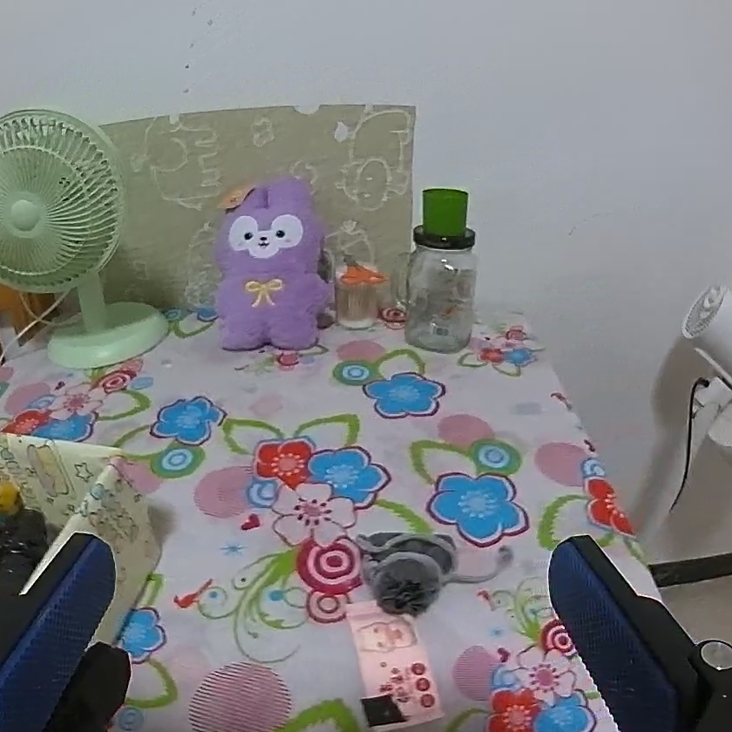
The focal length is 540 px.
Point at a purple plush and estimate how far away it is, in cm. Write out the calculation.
Pixel: (267, 267)
Edge pixels: (217, 263), (320, 264)
Size in pixels = sqrt((320 - 217)^2 + (264 - 263)^2) = 103 px
Real size: about 12.7 cm
Depth = focal length * real size / size in pixels = 540 * 12.7 / 103 = 66.6 cm
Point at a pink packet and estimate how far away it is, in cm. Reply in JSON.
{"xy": [392, 667], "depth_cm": 27.7}
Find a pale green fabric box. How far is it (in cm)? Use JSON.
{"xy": [113, 506], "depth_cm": 29.8}
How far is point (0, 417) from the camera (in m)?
0.53
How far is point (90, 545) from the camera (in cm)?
9.9
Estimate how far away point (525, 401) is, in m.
0.53
